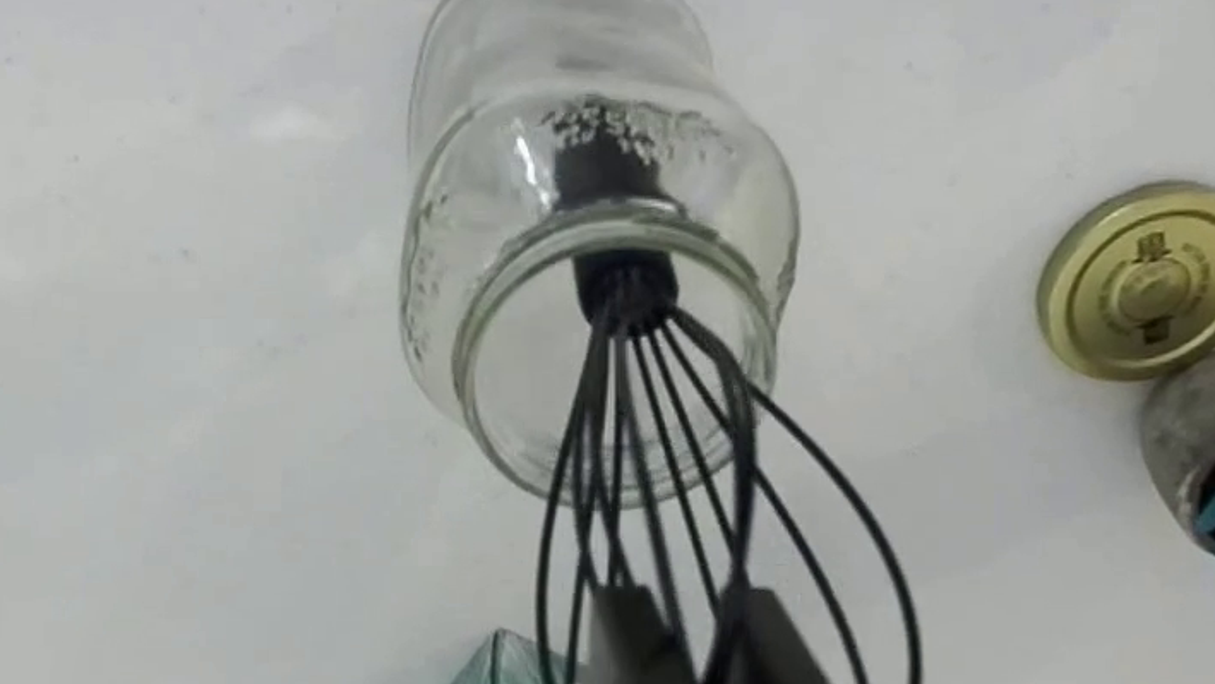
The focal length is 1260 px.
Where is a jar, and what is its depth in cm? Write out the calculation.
Position in the image: (454, 234)
Edge pixels: (407, 217), (797, 238)
Size in the image = sqrt((797 - 407)^2 + (238 - 217)^2) = 391 px
Physical size: about 8.3 cm
Depth = focal length * physical size / size in the image = 1260 * 8.3 / 391 = 26.7 cm
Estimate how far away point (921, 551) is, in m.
0.470
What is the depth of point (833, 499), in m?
0.457
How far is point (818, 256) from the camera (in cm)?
40.2
